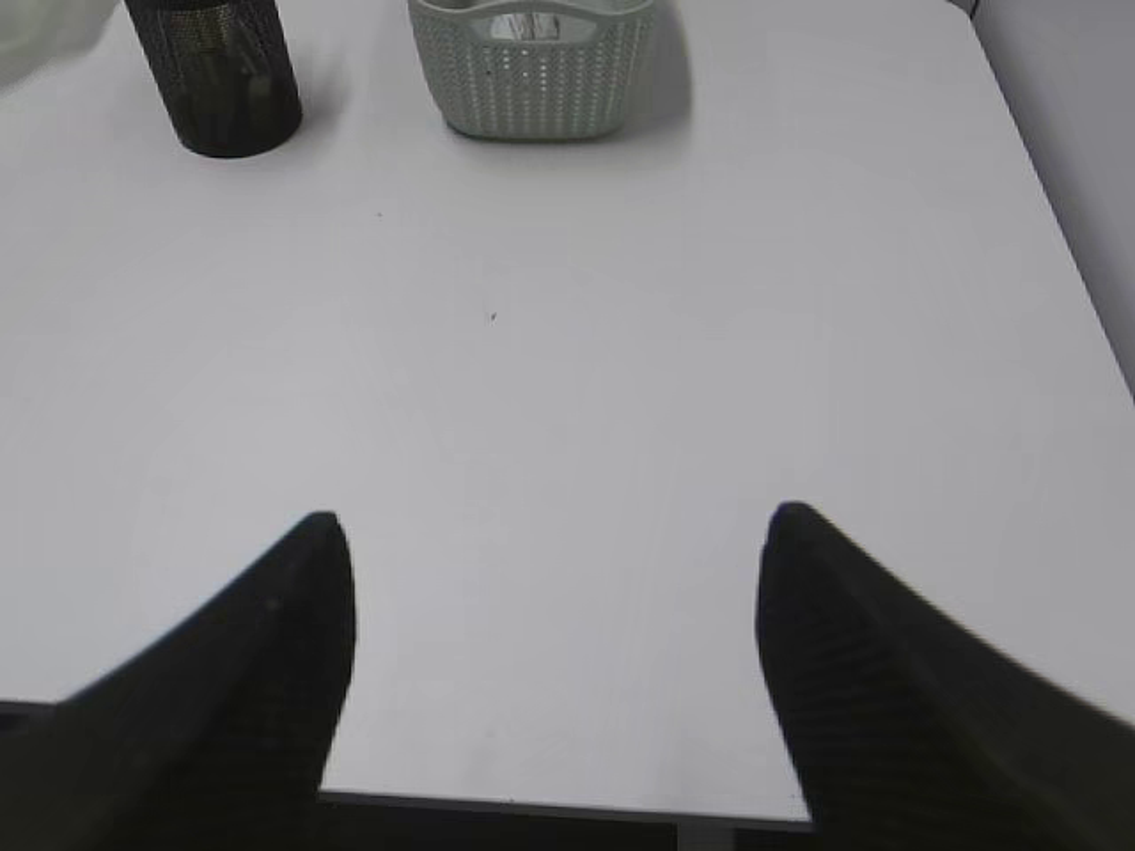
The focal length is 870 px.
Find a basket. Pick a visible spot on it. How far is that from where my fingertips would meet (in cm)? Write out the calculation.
Where the fingertips would meet: pixel (562, 575), depth: about 12.1 cm
Basket: pixel (554, 78), depth: about 49.7 cm
Ahead = object depth - fingertip depth = 49.7 - 12.1 = 37.6 cm
Right of the fingertips: about -0.9 cm
Down from the fingertips: about -20.4 cm
Straight-line distance = sqrt(ahead^2 + right^2 + down^2) = sqrt(37.6^2 + (-0.9)^2 + (-20.4)^2) = 42.8 cm
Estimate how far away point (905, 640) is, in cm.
8.5
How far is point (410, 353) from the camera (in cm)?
43.6
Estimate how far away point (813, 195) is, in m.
0.515
